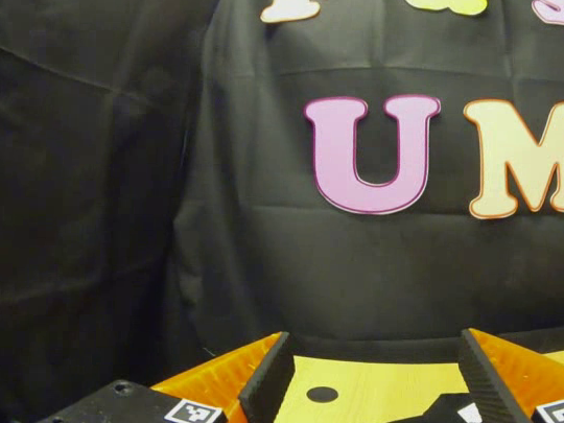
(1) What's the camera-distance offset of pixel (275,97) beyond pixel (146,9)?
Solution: Pixel (275,97) is 23.3 cm farther back.
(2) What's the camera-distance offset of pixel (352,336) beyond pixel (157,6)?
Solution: Pixel (352,336) is 16.6 cm farther back.
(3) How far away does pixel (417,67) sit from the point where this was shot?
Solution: 63.6 cm.
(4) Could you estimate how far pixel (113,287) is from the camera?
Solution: Depth: 57.9 cm.
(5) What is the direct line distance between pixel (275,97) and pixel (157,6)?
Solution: Somewhere around 40.4 cm.
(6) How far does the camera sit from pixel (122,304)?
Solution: Approximately 60.3 cm.
